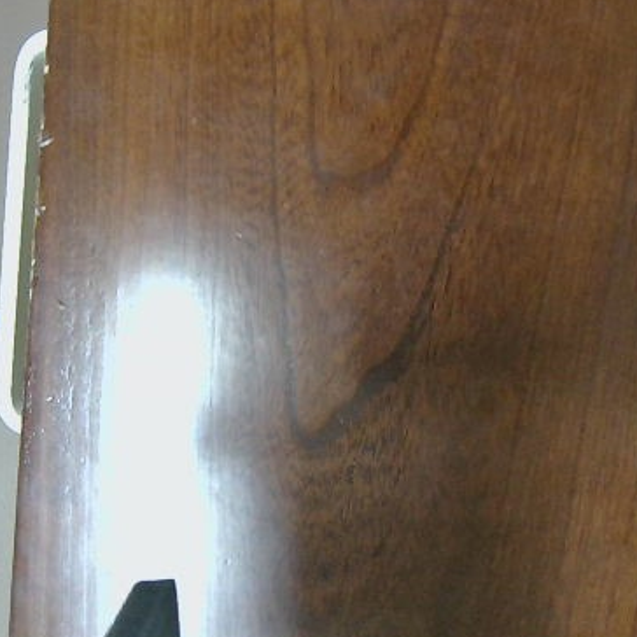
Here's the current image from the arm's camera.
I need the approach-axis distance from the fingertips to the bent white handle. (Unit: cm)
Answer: The remaining forward travel before the fingers are even with the bent white handle is 31.3cm.
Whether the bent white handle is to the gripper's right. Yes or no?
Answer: no
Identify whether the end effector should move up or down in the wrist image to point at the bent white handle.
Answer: The gripper, to aim squarely at the bent white handle, must move in the image up.
